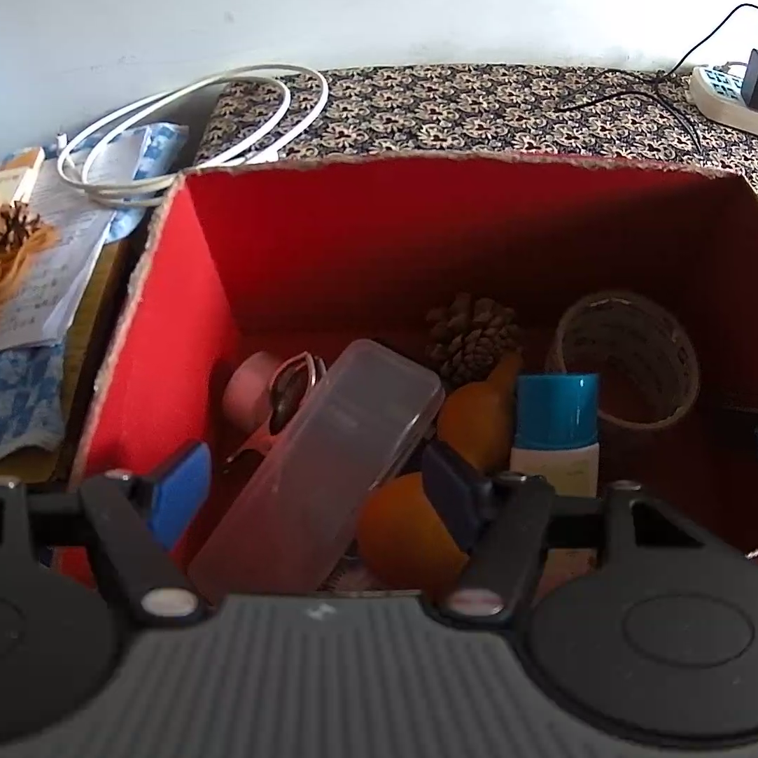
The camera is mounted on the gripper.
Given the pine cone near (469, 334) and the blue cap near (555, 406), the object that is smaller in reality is the blue cap.
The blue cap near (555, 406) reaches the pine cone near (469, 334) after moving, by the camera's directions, 0.8 inches left, 1.1 inches up and 2.3 inches forward.
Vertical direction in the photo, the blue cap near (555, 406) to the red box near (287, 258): up.
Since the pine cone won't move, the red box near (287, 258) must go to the right in the image to meet it.
